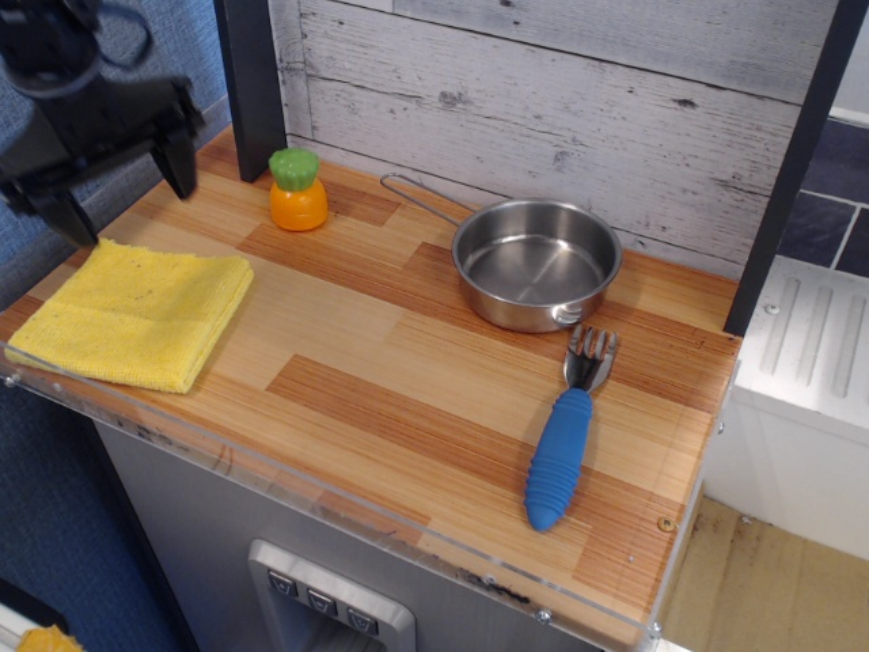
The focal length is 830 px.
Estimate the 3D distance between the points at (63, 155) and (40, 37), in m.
0.07
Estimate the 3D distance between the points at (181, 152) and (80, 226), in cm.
6.1
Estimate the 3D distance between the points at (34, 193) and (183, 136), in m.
0.07
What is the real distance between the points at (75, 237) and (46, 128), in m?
0.06
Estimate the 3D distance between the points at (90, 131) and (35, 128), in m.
0.03
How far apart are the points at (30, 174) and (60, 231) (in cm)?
3.9
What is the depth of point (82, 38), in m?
0.34
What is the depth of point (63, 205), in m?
0.39
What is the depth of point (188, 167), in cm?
42.6
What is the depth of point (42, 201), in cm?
38.3
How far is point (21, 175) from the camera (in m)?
0.37
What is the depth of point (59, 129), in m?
0.36
